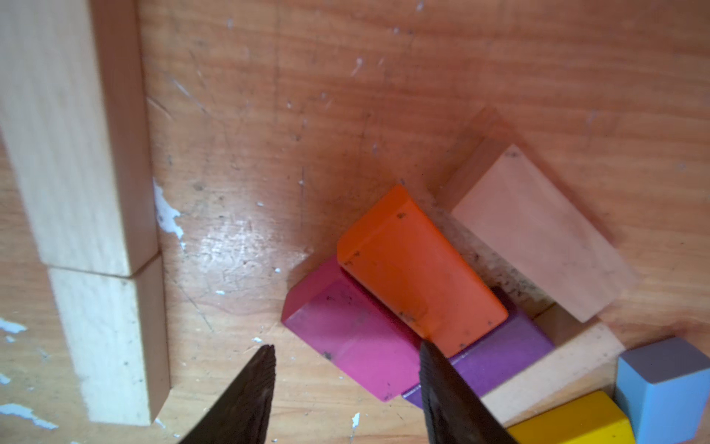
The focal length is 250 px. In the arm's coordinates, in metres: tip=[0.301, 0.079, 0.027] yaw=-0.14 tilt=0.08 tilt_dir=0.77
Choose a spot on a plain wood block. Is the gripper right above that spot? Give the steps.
Plain wood block: pixel (537, 234)
Going straight down, the gripper lands at: (349, 358)
Error right in the image ≈ 0.060 m
Error up in the image ≈ 0.048 m
Image right, in the arm's axes = (cos(yaw), sin(yaw)) = (cos(-0.14), sin(-0.14)) = (0.990, -0.140)
Image up, in the arm's axes = (-sin(yaw), cos(yaw)) = (0.140, 0.990)
Move = error right × image right + error up × image up = 0.060 × (0.990, -0.140) + 0.048 × (0.140, 0.990) = (0.066, 0.039) m
New position = tip + move = (0.301, 0.079) + (0.066, 0.039) = (0.367, 0.118) m
Length of the move = √(0.066² + 0.039²) = 0.077 m
Lined up (within 0.02 m)? 0.077 ≥ 0.02, so no
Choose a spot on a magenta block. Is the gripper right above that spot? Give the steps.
Magenta block: pixel (338, 326)
Going straight down, the gripper lands at: (349, 358)
Error right in the image ≈ -0.004 m
Error up in the image ≈ 0.017 m
Image right, in the arm's axes = (cos(yaw), sin(yaw)) = (cos(-0.14), sin(-0.14)) = (0.990, -0.140)
Image up, in the arm's axes = (-sin(yaw), cos(yaw)) = (0.140, 0.990)
Move = error right × image right + error up × image up = -0.004 × (0.990, -0.140) + 0.017 × (0.140, 0.990) = (-0.002, 0.017) m
New position = tip + move = (0.301, 0.079) + (-0.002, 0.017) = (0.299, 0.096) m
Length of the move = √((-0.002)² + 0.017²) = 0.017 m
Lined up (within 0.02 m)? 0.017 < 0.02, so yes
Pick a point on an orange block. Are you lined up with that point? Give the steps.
Orange block: pixel (419, 269)
Going straight down, the gripper lands at: (349, 358)
Error right in the image ≈ 0.022 m
Error up in the image ≈ 0.038 m
Image right, in the arm's axes = (cos(yaw), sin(yaw)) = (cos(-0.14), sin(-0.14)) = (0.990, -0.140)
Image up, in the arm's axes = (-sin(yaw), cos(yaw)) = (0.140, 0.990)
Move = error right × image right + error up × image up = 0.022 × (0.990, -0.140) + 0.038 × (0.140, 0.990) = (0.027, 0.035) m
New position = tip + move = (0.301, 0.079) + (0.027, 0.035) = (0.328, 0.114) m
Length of the move = √(0.027² + 0.035²) = 0.044 m
Lined up (within 0.02 m)? 0.044 ≥ 0.02, so no
